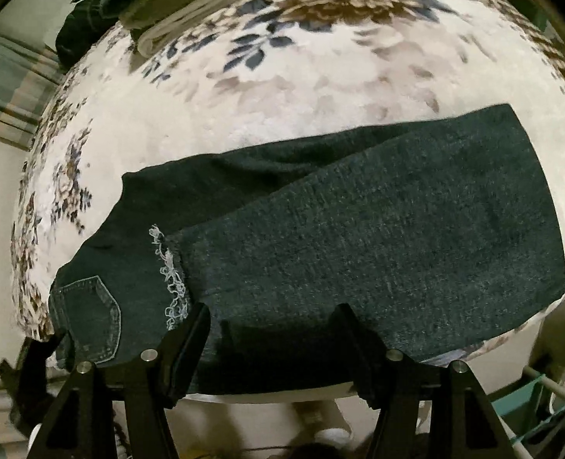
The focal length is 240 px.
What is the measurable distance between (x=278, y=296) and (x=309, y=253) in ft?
0.090

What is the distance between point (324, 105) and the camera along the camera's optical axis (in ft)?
0.465

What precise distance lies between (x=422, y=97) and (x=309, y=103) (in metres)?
0.079

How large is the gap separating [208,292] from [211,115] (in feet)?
0.456

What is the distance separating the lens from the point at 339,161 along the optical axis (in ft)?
0.394

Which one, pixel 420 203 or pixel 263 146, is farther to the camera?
pixel 263 146

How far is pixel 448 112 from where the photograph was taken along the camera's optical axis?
0.113 metres

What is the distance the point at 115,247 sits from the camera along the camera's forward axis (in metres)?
0.178

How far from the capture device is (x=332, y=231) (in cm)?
11.4

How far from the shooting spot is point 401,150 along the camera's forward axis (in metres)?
0.109

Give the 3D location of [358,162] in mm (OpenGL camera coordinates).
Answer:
(40, 35, -116)

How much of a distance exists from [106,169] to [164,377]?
0.883 ft

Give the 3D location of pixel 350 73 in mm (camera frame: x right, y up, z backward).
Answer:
(50, 112, -139)

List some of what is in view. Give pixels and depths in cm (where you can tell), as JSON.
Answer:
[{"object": "frayed hem", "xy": [172, 277]}, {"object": "floral blanket", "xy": [273, 80], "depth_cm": 15.9}, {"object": "drying rack", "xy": [543, 417]}, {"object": "back pocket", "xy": [91, 312]}]

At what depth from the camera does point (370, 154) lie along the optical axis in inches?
4.50

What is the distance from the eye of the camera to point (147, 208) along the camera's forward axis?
0.561 ft

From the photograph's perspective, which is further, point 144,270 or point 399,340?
point 144,270
